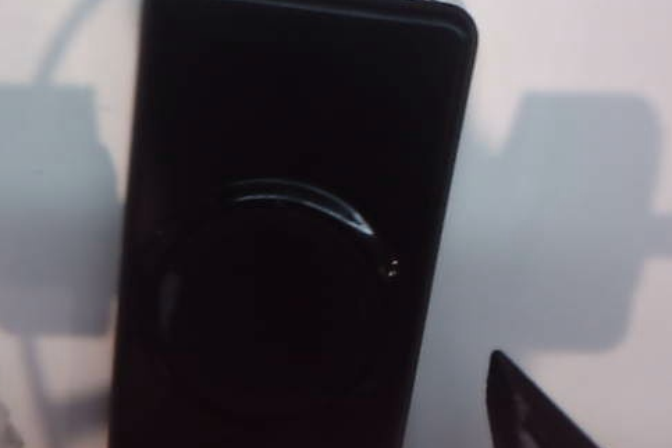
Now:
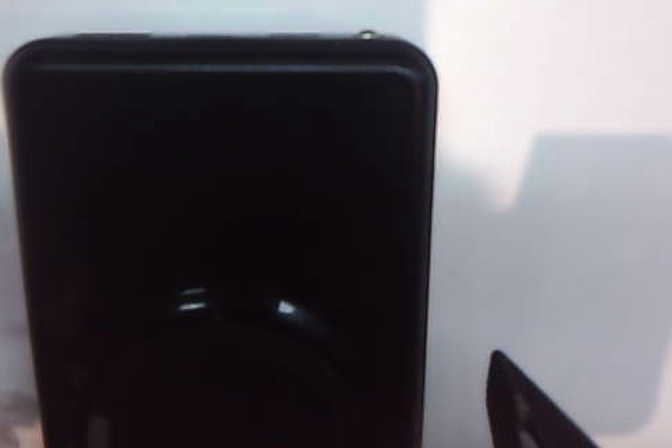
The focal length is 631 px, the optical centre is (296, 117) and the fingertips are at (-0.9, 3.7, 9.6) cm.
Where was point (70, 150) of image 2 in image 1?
[188, 60]
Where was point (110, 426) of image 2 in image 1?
[180, 281]
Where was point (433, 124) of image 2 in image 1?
[469, 74]
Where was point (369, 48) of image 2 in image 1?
[428, 7]
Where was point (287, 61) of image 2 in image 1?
[366, 10]
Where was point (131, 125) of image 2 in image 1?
[238, 46]
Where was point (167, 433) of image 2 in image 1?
[223, 295]
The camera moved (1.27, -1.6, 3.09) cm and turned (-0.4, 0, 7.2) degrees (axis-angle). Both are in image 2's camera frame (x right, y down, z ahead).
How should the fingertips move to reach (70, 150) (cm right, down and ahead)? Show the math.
Same point in image 1: (188, 60)
Lens distortion: small
Corrected for the turn = (188, 60) rotated by (0.4, 0, -7.2) degrees = (181, 70)
Parallax in x = 181 − 70 = 111 px
Pixels from centre = 181 − 296 = -115 px
Depth = (focal length × move right − pixels from centre × move ahead) / parallax = (631 × 1.27 − (-115) × 3.09) / 111 = (801.37 − (-355.35)) / 111 = 1156.72 / 111 = 10.4 cm
Right of the camera = (x − centre x) × depth / focal length = (70 − 296) × 10.4 / 631 = -3.7 cm
Down from the camera = (y − centre y) × depth / focal length = (150 − 117) × 10.4 / 631 = 0.5 cm
From the fingertips = (right, down, depth) − fingertips = (-3.7, 0.5, 10.4) − (-0.9, 3.7, 9.6) = (-2.8, -3.2, 0.8) cm
Would the fingertips close on that exact spot? no
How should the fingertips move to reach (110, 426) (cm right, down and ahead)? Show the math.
Same point in image 1: (180, 281)
Lens distortion: small
Corrected for the turn = (180, 281) rotated by (0.4, 0, -7.2) degrees = (201, 290)
Parallax in y = 290 − 426 = -136 px
Pixels from centre = 290 − 117 = 173 px
Depth = (focal length × move down − pixels from centre × move ahead) / parallax = (631 × (-1.6) − 173 × 3.09) / (-136) = (-1009.6 − 534.57) / (-136) = -1544.17 / (-136) = 11.4 cm
Right of the camera = (x − centre x) × depth / focal length = (110 − 296) × 11.4 / 631 = -3.4 cm
Down from the camera = (y − centre y) × depth / focal length = (426 − 117) × 11.4 / 631 = 5.6 cm
From the fingertips = (right, down, depth) − fingertips = (-3.4, 5.6, 11.4) − (-0.9, 3.7, 9.6) = (-2.5, 1.9, 1.8) cm
Would the fingertips close on that exact spot? no
